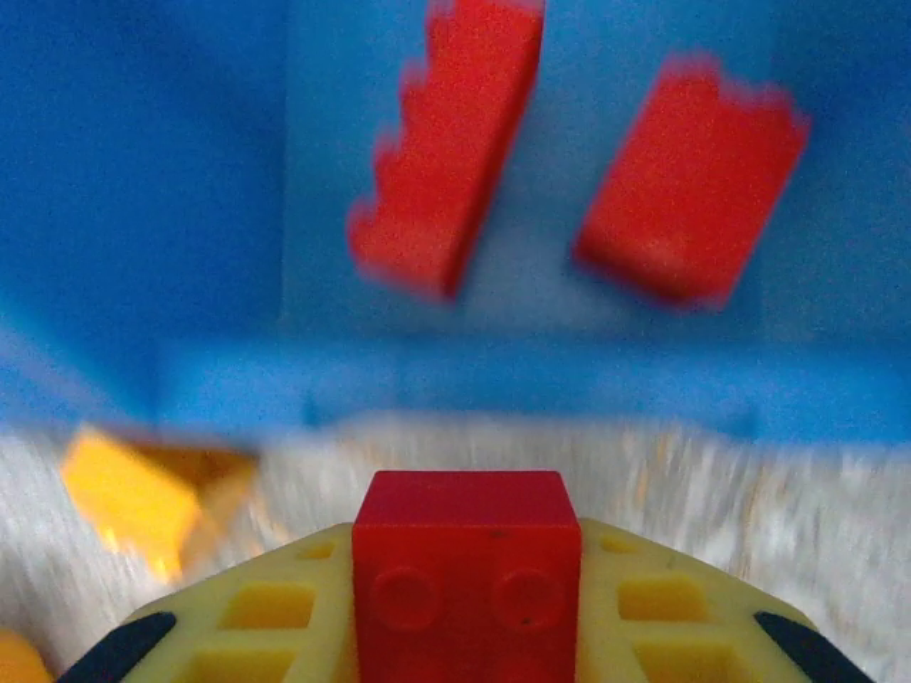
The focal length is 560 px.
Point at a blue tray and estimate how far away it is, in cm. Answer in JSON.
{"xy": [185, 145], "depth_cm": 10.4}
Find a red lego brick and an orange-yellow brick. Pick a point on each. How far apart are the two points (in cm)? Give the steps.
Red lego brick: pixel (470, 555), depth ~ 7.0 cm
Orange-yellow brick: pixel (160, 501), depth ~ 12.2 cm
Offset in the image plane ~ 6.8 cm
Depth offset = 12.2 - 7.0 = 5.2 cm
Total distance = sqrt(offset in the image plane**2 + depth offset**2) = sqrt(6.8**2 + 5.2**2) = 8.6 cm
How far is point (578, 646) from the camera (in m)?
0.060
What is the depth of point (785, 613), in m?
0.063
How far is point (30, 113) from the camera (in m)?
0.070
